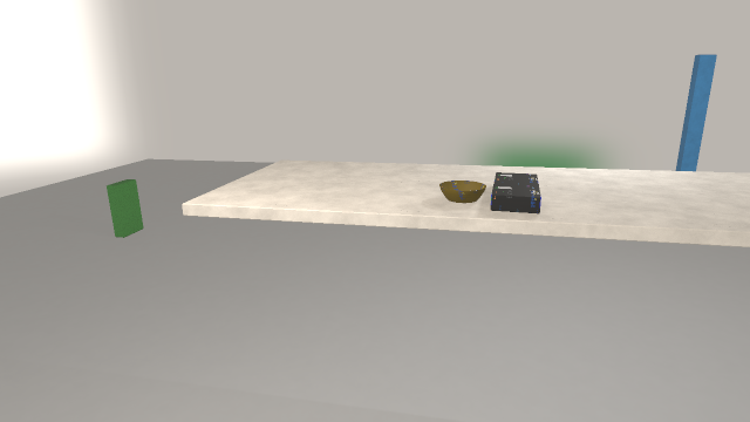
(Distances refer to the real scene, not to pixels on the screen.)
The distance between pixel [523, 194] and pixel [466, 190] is 16.3cm.
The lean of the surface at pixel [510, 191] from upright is 88°.
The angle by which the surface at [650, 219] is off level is 0°.
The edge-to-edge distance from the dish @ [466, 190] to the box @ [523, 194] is 1.5cm.
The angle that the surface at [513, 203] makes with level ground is 90°.
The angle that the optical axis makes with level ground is 16°.
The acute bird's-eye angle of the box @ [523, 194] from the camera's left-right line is 74°.
